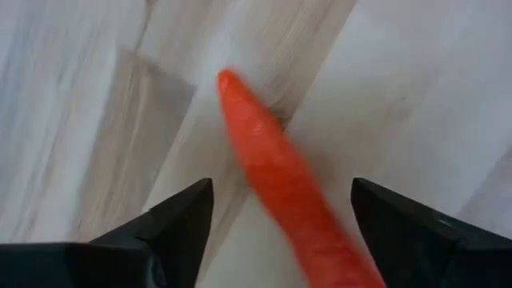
Measured from the camera, the red pepper at (334,266) is 3.9 in away.
The side-to-side move that centers the gripper on the red pepper at (334,266) is 0.7 in right.
